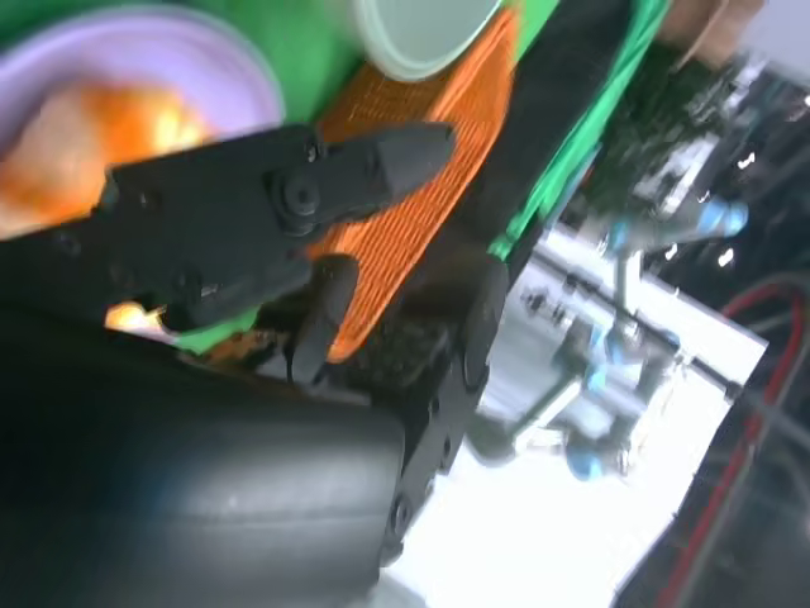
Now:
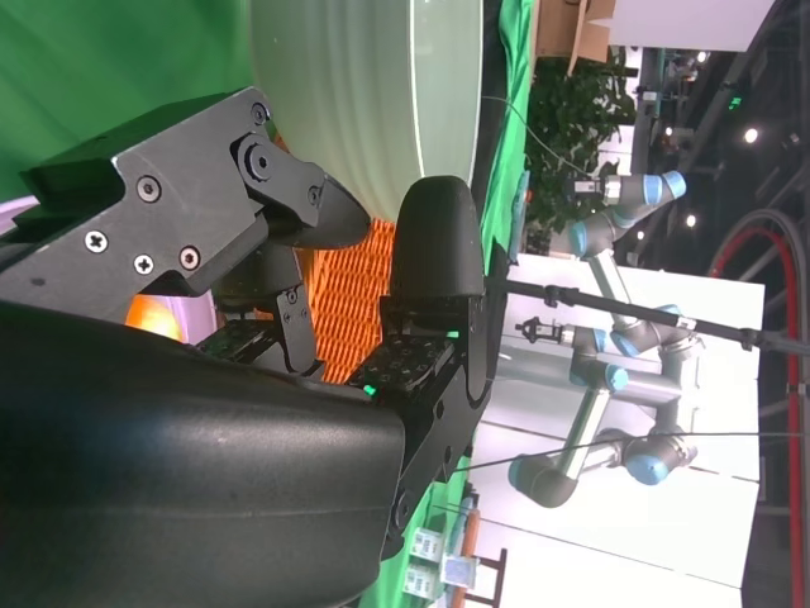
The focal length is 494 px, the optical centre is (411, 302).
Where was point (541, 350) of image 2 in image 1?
[535, 326]
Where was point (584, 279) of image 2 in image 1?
[604, 274]
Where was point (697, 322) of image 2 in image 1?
[694, 360]
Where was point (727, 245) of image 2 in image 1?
[748, 294]
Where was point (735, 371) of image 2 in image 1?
[702, 412]
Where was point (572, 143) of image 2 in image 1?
[648, 139]
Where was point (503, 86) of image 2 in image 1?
[611, 57]
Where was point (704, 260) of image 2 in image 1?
[722, 296]
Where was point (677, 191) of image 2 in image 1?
[731, 230]
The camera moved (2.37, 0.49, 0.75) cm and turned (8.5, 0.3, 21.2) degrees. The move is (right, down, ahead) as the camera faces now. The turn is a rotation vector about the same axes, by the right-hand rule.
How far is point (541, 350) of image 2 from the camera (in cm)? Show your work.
Same point in image 1: (535, 326)
Lens distortion: small
Without the rotation = (535, 326) rotated by (-8.5, -0.3, -21.2) degrees = (547, 352)
Parallax in x = 547 - 541 = 6 px, too small to triangulate
Estimated depth ≈ 161.3 cm
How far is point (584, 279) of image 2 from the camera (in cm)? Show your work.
Same point in image 1: (604, 274)
Lens distortion: small
Without the rotation = (604, 274) rotated by (-8.5, -0.3, -21.2) degrees = (590, 279)
Parallax in x = 590 - 584 = 6 px, too small to triangulate
Estimated depth ≈ 201.8 cm
